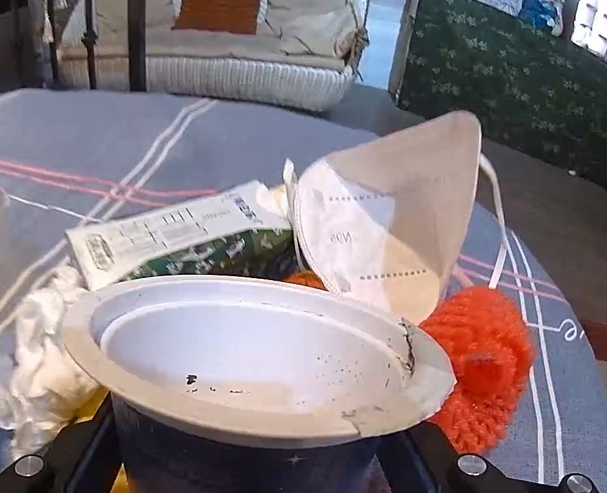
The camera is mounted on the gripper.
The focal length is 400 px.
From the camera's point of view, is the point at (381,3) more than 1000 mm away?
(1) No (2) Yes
(2)
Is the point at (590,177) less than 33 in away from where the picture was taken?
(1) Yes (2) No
(2)
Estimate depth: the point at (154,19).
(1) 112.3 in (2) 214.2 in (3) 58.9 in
(3)
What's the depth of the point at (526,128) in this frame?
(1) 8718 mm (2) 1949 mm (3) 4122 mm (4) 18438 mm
(2)
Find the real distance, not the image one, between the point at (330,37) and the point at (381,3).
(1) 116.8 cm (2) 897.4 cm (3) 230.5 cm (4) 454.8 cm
(1)
